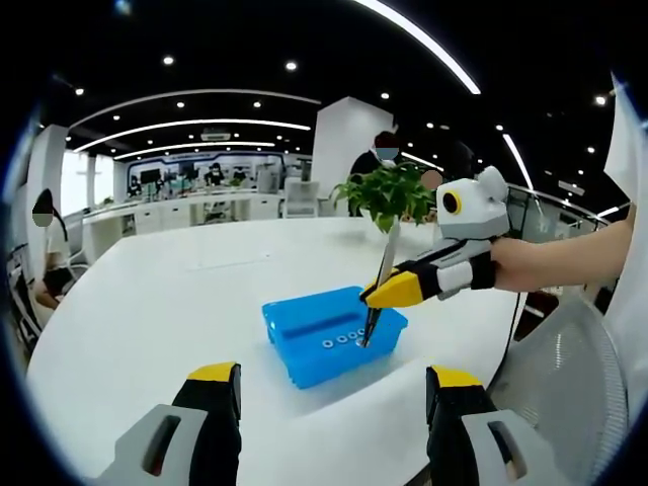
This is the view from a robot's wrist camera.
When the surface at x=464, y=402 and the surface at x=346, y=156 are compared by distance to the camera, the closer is the surface at x=464, y=402.
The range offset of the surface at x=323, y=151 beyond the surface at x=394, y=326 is ten feet.
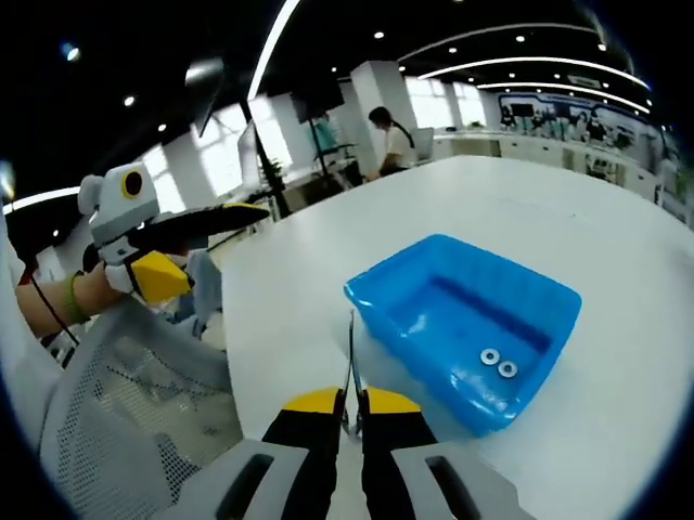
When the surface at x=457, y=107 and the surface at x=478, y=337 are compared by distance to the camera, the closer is the surface at x=478, y=337.
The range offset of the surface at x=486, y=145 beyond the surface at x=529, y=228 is seven feet.
